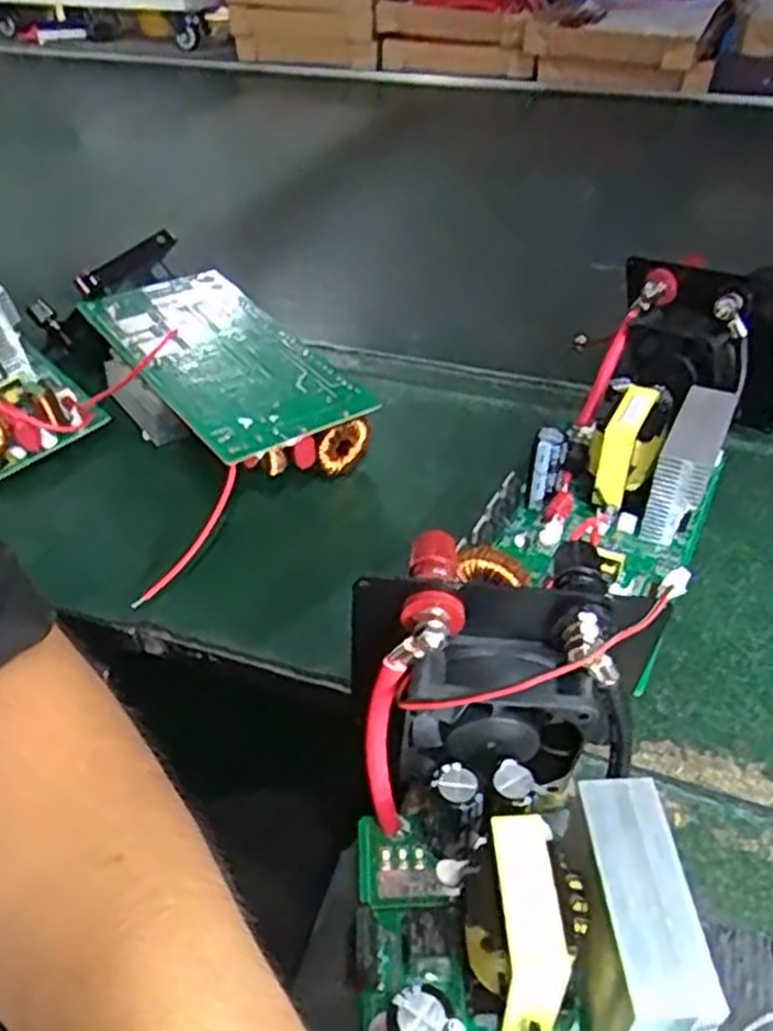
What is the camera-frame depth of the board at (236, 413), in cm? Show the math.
Opposite edges: (132, 603), (363, 453)
Actual size across the line of sight ≈ 17.0 cm
Size in pixels = sqrt((363 - 132)^2 + (603 - 453)^2) = 275 px
Focal length ≈ 840 px
Distance from the camera = focal length * actual size / size in pixels = 840 * 17.0 / 275 = 51.9 cm
